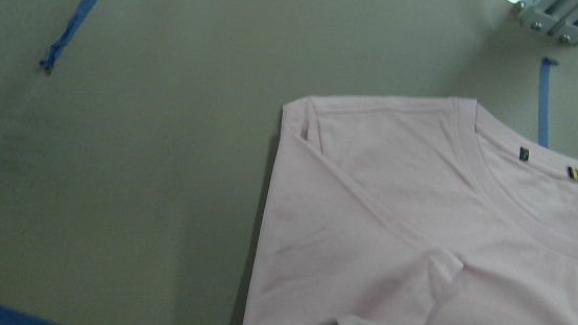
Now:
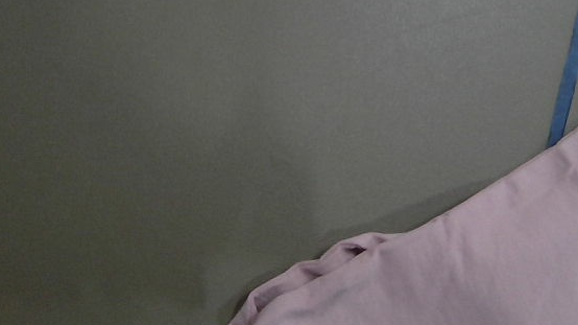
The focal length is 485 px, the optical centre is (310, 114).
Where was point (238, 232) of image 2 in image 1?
out of view
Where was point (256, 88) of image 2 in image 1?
out of view
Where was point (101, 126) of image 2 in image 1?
out of view
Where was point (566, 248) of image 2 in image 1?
out of view
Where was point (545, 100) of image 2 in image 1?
out of view
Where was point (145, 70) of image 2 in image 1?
out of view
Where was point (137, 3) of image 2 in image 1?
out of view
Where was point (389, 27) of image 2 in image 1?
out of view
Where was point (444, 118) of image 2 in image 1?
out of view
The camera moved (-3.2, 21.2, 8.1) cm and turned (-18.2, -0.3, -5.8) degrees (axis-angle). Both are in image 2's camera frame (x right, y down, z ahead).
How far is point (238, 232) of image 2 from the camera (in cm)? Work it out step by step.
Same point in image 1: out of view, so can't triangulate
Depth ≈ 19.9 cm
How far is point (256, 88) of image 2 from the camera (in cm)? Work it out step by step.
Same point in image 1: out of view, so can't triangulate
Depth ≈ 21.1 cm
